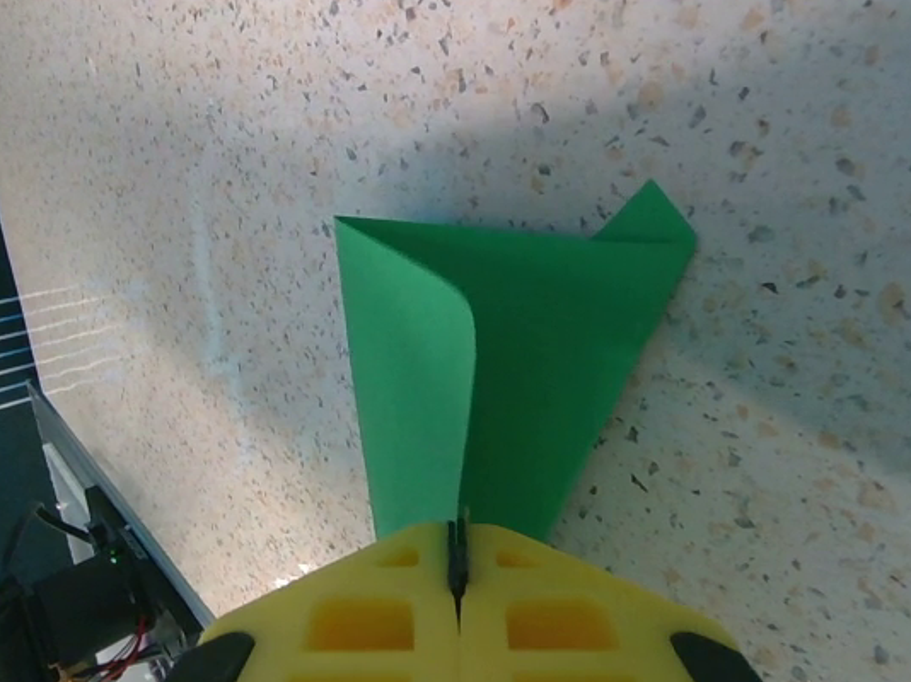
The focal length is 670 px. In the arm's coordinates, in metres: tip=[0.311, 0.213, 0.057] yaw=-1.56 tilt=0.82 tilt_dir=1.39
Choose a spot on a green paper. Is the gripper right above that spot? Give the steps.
Green paper: at (500, 340)
Spot straight below the gripper: (651, 437)
Error right in the picture ≈ -0.017 m
Error up in the picture ≈ 0.021 m
Picture right, in the arm's axes = (cos(yaw), sin(yaw)) = (cos(-1.56), sin(-1.56)) = (0.011, -1.000)
Picture up, in the arm's axes = (-sin(yaw), cos(yaw)) = (1.000, 0.011)
Move = error right × picture right + error up × picture up = -0.017 × (0.011, -1.000) + 0.021 × (1.000, 0.011) = (0.021, 0.017) m
Goal = tip + move = (0.311, 0.213) + (0.021, 0.017) = (0.332, 0.230) m
Length of the move = √(0.021² + 0.017²) = 0.027 m
Lined up (within 0.02 m)? 0.027 ≥ 0.02, so no
